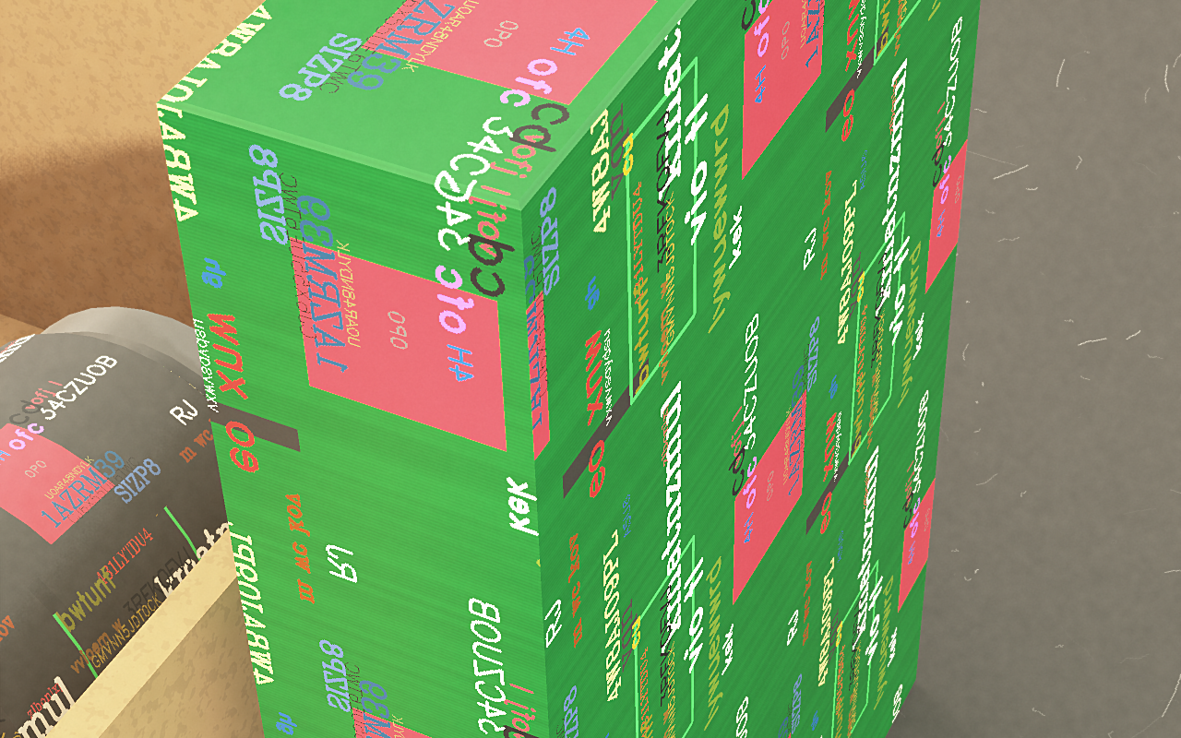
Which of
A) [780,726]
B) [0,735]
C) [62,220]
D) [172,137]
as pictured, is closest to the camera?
[172,137]

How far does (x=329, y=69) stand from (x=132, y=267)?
0.358m

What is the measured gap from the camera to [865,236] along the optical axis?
0.454m

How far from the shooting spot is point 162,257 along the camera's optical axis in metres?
0.667

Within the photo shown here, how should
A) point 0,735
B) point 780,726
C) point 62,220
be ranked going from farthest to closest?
1. point 62,220
2. point 780,726
3. point 0,735

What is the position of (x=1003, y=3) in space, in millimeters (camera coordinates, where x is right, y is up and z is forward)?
(138, 122, 833)

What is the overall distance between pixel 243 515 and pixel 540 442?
61mm

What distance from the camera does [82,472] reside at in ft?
1.565

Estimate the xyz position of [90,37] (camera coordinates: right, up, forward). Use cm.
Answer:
(-12.5, 8.3, 62.6)

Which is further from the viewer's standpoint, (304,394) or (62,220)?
(62,220)

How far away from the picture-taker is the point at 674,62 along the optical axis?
34.1cm

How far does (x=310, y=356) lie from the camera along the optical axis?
1.130ft

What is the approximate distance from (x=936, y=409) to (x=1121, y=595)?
114mm

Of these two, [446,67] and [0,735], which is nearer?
[446,67]

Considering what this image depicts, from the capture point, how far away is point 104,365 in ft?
1.644

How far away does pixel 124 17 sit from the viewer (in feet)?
2.020

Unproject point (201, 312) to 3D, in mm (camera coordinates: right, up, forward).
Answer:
(-54, 8, 349)

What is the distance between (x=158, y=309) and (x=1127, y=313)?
10.77 inches

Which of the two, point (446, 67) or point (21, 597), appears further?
point (21, 597)

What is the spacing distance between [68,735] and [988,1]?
1.735ft

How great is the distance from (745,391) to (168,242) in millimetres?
286

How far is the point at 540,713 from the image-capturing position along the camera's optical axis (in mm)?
372

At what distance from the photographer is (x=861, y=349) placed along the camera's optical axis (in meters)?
0.474
